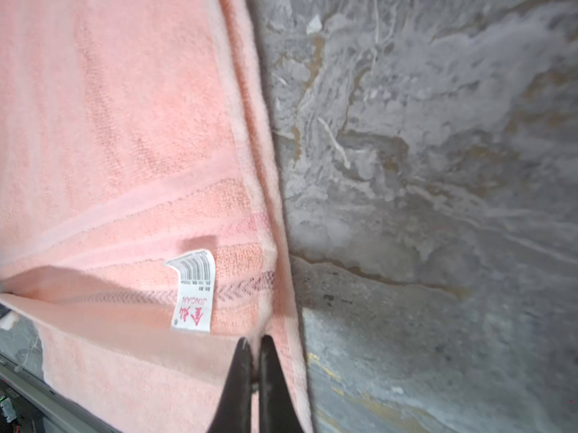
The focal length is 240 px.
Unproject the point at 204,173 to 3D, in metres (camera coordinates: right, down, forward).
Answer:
(-0.042, -0.020, 0.113)

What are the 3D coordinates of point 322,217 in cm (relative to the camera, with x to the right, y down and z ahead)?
(1.3, 0.0, 10.8)

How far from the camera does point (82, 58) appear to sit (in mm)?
124

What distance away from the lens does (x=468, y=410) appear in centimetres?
9.9

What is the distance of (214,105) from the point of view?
0.106m

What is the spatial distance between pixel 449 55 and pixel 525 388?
0.104 metres

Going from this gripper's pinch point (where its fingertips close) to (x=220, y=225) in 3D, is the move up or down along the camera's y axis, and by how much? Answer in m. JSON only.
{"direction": "up", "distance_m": 0.045}

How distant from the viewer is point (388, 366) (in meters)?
0.107

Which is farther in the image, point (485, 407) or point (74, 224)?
point (74, 224)

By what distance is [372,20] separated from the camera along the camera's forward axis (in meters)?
0.091

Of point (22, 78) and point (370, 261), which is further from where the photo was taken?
point (22, 78)

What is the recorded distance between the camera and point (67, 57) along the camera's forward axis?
0.128m

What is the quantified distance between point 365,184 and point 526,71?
5.1 cm

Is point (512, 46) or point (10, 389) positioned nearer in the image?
point (512, 46)

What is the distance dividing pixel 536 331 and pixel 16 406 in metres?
0.566

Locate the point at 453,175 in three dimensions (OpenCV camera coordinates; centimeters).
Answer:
(5.4, -1.3, 9.0)

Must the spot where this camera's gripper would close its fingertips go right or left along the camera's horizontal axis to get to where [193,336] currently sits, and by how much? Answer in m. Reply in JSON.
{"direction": "left", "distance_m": 0.037}

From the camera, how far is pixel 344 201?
0.340 feet

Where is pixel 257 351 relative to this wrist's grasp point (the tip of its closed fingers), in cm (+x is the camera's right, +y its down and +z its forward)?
(0.4, -0.6, -1.1)

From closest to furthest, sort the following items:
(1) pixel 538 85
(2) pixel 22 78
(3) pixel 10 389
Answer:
(1) pixel 538 85 → (2) pixel 22 78 → (3) pixel 10 389

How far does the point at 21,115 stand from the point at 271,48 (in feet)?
0.712

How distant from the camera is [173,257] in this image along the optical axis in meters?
0.128

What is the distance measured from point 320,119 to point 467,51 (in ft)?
0.155

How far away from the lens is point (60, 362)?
21.3cm

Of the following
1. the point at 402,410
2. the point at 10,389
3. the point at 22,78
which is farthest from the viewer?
the point at 10,389

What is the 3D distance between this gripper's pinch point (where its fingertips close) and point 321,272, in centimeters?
4.2

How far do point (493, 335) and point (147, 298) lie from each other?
0.163 metres
